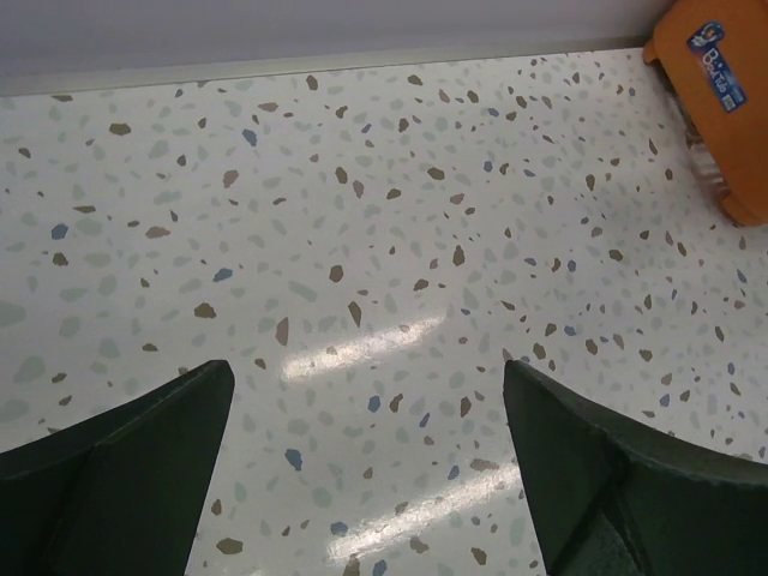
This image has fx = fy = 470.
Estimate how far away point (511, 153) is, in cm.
58.6
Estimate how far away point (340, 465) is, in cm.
43.0
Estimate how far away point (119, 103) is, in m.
0.463
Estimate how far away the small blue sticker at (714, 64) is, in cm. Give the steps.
True span: about 11.9 cm
Endpoints: (702, 26), (730, 112)
Apparent span = sqrt((730 - 702)^2 + (112 - 26)^2) = 90 px
Depth = focal length * true span / apparent span = 470 * 11.9 / 90 = 62.1 cm
